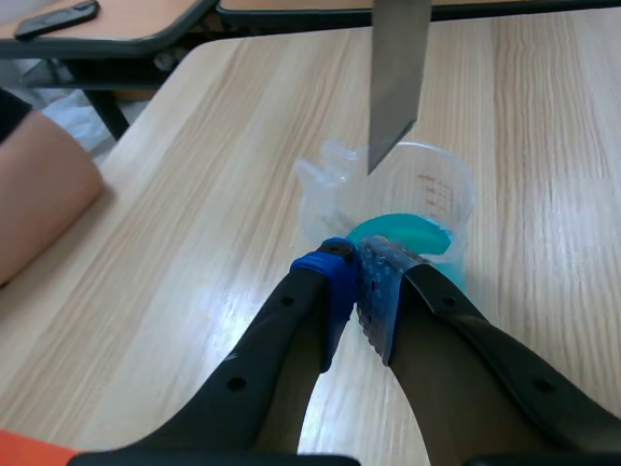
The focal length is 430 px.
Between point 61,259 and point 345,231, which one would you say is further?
point 61,259

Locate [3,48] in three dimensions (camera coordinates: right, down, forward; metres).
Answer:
(-0.575, -0.347, 0.809)

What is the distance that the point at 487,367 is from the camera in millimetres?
66

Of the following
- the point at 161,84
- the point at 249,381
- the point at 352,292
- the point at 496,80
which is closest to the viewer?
the point at 249,381

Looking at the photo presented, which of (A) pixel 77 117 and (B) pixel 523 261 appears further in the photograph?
(A) pixel 77 117

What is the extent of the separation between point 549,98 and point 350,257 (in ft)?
1.197

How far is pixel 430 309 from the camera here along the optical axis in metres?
0.082

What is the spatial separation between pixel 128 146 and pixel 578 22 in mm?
515

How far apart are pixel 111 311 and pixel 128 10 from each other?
2.191 feet

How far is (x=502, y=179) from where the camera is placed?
0.332m

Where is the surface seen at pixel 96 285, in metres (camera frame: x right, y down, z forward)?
(-0.176, 0.043, 0.352)

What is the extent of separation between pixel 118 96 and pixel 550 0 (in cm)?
121.3

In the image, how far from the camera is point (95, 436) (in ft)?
0.879

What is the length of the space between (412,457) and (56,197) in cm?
35.7

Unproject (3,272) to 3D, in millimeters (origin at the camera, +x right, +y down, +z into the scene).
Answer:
(-255, 33, 356)

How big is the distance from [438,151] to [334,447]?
17.4 centimetres

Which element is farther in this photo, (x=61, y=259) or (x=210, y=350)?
(x=61, y=259)

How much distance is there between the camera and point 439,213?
0.259 m

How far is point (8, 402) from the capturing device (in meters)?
0.297

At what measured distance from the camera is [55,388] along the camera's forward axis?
29.6 cm

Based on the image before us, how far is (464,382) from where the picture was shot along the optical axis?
0.072 meters

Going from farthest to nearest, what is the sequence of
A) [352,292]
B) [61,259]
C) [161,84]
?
[161,84]
[61,259]
[352,292]

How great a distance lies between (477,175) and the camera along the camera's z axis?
340 mm
